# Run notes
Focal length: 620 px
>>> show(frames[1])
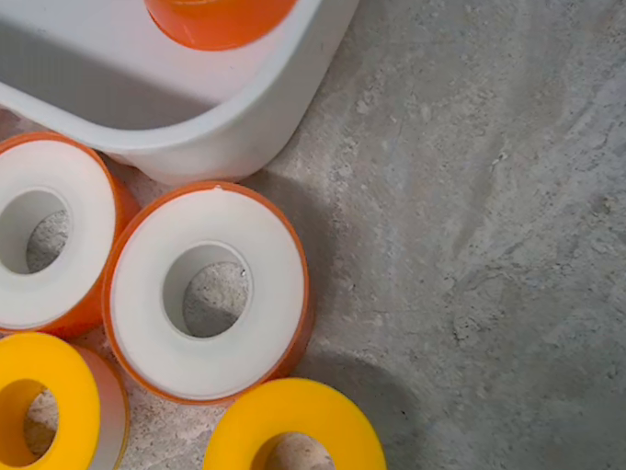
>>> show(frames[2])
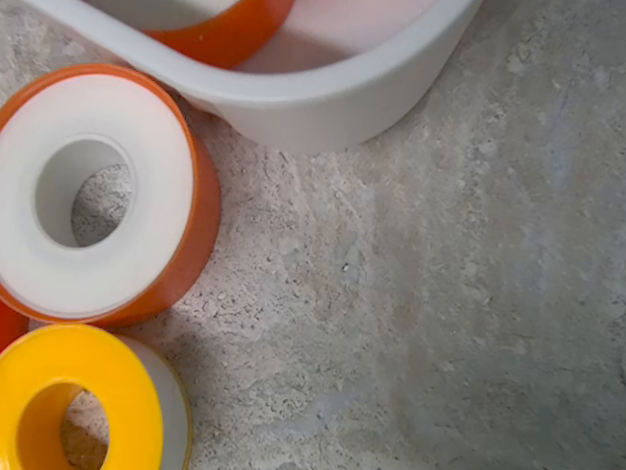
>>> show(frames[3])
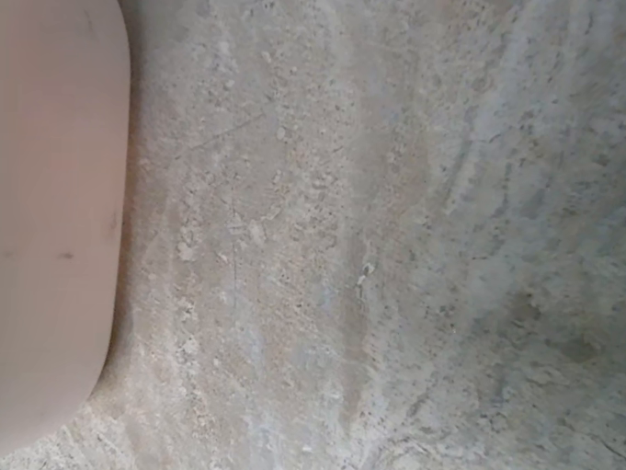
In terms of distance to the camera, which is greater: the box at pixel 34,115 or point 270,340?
Point 270,340.
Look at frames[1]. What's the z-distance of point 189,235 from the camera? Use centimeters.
Approximately 21.2cm.
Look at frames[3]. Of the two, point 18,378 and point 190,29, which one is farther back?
Point 190,29.
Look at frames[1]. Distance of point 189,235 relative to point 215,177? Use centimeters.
Approximately 2.3cm.
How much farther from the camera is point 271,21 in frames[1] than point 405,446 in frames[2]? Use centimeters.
7.9cm.
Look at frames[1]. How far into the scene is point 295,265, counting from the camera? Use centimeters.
Approximately 20.4cm.
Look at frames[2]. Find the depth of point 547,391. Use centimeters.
Approximately 16.9cm.
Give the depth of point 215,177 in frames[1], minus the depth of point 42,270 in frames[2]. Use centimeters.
5.3cm.
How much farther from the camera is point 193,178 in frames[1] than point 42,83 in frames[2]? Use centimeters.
3.7cm.
